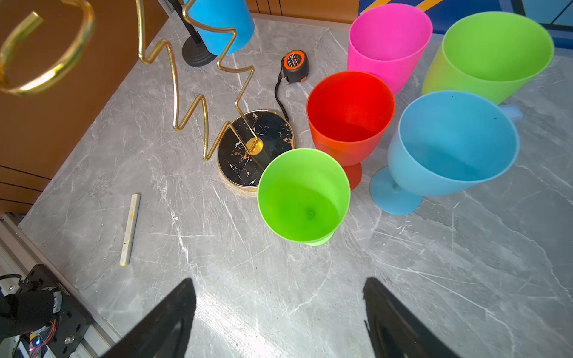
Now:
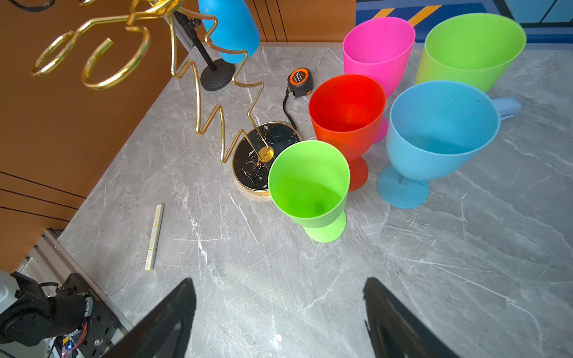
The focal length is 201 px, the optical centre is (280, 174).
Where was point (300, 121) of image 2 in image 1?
[293, 111]
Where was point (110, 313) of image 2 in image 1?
[82, 309]
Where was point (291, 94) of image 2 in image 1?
[284, 79]
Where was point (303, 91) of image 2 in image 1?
[297, 77]
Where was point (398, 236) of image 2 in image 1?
[387, 243]
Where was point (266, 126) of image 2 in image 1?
[255, 114]
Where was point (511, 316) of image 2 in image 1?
[488, 327]
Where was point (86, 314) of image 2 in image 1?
[54, 310]
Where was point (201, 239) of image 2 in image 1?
[182, 235]
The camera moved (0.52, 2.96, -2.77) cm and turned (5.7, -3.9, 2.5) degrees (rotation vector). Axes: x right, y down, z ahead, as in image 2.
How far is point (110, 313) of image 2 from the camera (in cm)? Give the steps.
Same point in image 1: (82, 309)
Lens distortion: small, but non-square pixels can throw off triangulation
Depth by eye ≈ 39.4 cm
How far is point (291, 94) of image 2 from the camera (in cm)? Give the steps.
Same point in image 1: (284, 79)
Lens distortion: small, but non-square pixels can throw off triangulation
Depth by eye ≈ 46.4 cm
